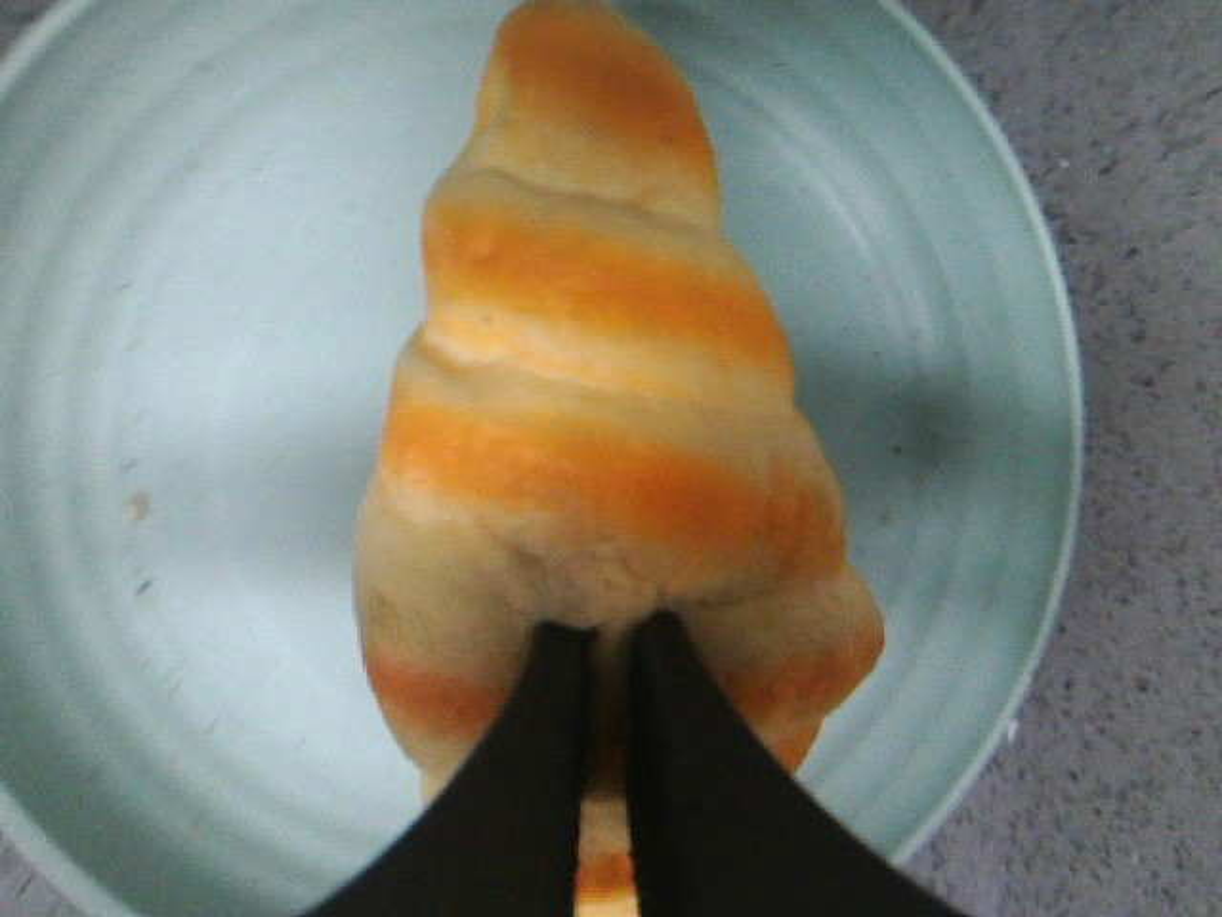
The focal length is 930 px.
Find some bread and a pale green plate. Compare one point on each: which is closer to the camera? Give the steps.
Bread: pixel (600, 459), depth ≈ 11.2 cm
Pale green plate: pixel (218, 167), depth ≈ 16.3 cm
Comparison: 11.2 < 16.3
Closer: bread
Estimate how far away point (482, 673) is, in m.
0.115
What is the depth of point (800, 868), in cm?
6.6
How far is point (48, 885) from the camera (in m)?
0.173
